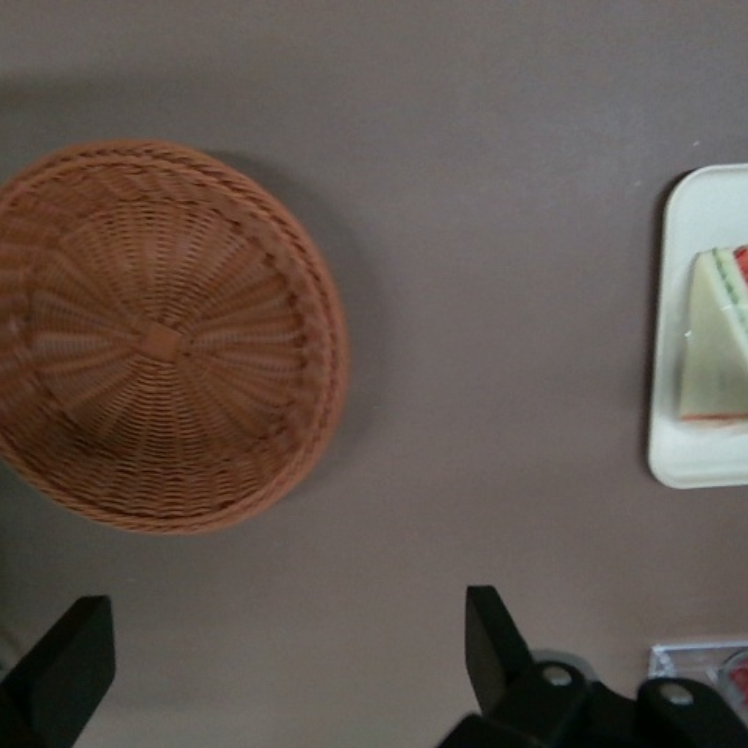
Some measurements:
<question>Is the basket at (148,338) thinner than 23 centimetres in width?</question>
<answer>No</answer>
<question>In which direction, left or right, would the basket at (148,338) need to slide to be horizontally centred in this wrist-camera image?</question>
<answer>Right</answer>
